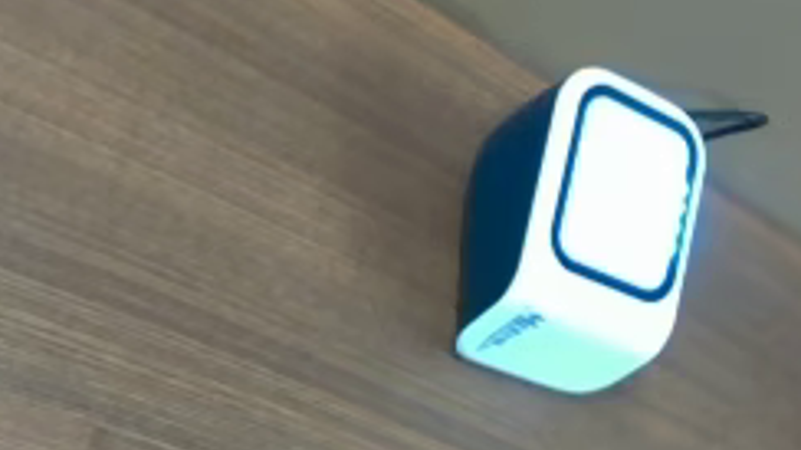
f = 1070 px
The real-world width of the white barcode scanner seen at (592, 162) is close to 4.1 inches.
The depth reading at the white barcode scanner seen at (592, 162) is 17.9 inches.
